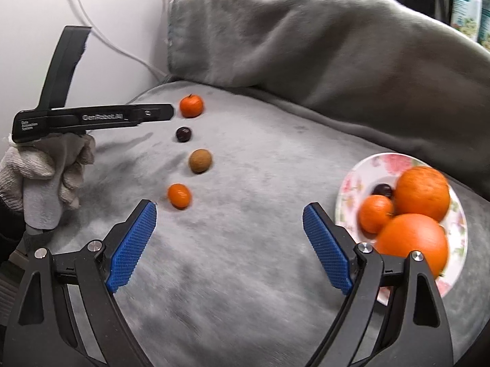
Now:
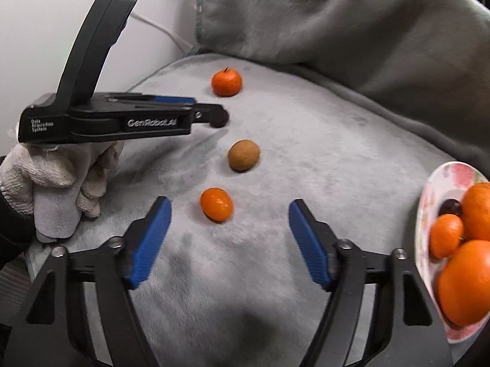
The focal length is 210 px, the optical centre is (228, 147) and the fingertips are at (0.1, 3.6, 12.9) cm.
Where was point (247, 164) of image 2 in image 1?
[202, 167]
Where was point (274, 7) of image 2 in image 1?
[229, 40]
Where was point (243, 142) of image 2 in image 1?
[199, 150]
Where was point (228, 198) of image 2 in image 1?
[188, 191]
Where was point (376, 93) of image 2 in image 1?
[317, 105]
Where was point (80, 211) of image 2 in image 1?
[62, 202]
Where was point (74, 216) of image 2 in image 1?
[56, 206]
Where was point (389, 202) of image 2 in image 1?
[320, 190]
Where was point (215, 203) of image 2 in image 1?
[177, 193]
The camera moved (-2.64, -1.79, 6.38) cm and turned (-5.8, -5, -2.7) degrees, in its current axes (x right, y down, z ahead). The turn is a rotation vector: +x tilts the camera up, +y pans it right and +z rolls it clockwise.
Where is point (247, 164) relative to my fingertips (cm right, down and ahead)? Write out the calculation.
Same point in image 1: (202, 167)
Lens distortion: small
Without the rotation = (202, 167) rotated by (5.8, 5, 2.7) degrees = (220, 145)
Shift in x = 220 - 247 = -27 px
Pixels from centre = 220 - 228 = -8 px
Depth = (focal length * move right - pixels from centre * move ahead) / shift = (210 * (-2.64) - (-8) * 6.38) / (-27) = (-554.4 - (-51.04)) / (-27) = -503.36 / (-27) = 18.6 cm
Right of the camera = (x - centre x) * depth / focal length = (247 - 228) * 18.6 / 210 = 1.7 cm
Down from the camera = (y - centre y) * depth / focal length = (164 - 147) * 18.6 / 210 = 1.5 cm
Offset = (right, down, depth) - fingertips = (1.7, 1.5, 18.6) - (0.1, 3.6, 12.9) = (1.6, -2.1, 5.7) cm
Is that point where the fingertips would close? no
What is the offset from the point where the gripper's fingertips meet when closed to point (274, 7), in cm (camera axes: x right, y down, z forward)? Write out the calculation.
Same point in image 1: (229, 40)
Lens distortion: too large to triangulate
Depth by eye ~ 23.9 cm
Right of the camera ~ 6.4 cm
Down from the camera ~ -19.4 cm
Offset = (right, down, depth) - fingertips = (6.4, -19.4, 23.9) - (0.1, 3.6, 12.9) = (6.3, -23.0, 11.0) cm
Is that point where the fingertips would close? no
